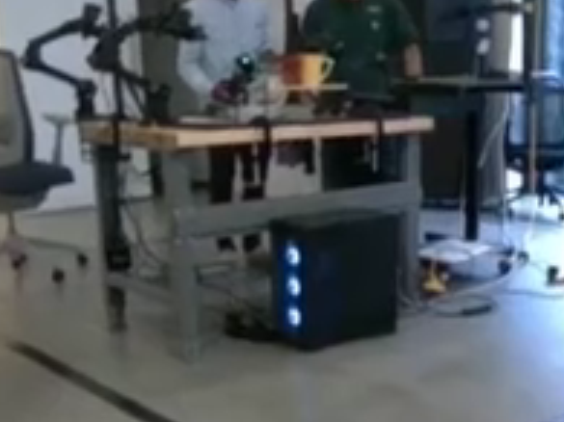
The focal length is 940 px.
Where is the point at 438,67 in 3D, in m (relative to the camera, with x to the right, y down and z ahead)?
(0.735, -0.654, 4.402)

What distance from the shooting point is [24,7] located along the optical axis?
4.94 metres

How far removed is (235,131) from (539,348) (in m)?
1.37

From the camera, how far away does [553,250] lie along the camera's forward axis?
491.4 cm

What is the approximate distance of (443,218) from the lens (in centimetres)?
503.0

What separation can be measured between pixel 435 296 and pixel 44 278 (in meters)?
1.90

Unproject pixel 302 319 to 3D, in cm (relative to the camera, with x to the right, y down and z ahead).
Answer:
(8.3, 40.3, 347.4)

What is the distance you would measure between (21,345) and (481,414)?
1873mm

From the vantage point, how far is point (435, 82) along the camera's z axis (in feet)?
13.28

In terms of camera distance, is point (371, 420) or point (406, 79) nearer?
point (371, 420)

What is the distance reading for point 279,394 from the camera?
3.08 metres

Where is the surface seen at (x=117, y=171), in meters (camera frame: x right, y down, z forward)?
(-0.604, -0.134, 3.740)

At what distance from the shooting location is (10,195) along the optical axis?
449.7 centimetres

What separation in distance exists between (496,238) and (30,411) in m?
2.87

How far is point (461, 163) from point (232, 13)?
1592 millimetres

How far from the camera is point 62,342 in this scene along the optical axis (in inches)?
147.54

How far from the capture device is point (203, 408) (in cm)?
299.3

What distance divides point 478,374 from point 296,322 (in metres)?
0.71

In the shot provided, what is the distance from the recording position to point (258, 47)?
3.77 metres

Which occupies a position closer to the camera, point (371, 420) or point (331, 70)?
point (371, 420)
